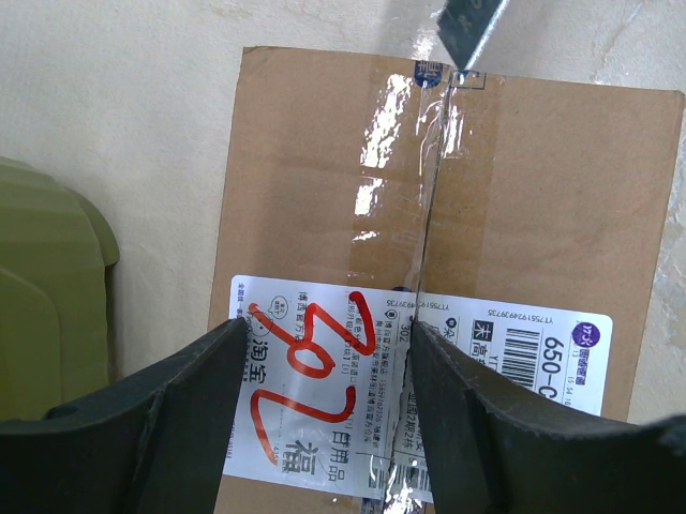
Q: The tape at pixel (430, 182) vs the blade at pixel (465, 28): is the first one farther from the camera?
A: no
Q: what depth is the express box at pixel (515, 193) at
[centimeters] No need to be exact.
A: 14
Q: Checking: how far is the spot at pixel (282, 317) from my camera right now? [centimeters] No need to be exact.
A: 15
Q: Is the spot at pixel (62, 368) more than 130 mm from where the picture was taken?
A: yes
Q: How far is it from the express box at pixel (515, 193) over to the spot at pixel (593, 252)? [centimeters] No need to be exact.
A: 3
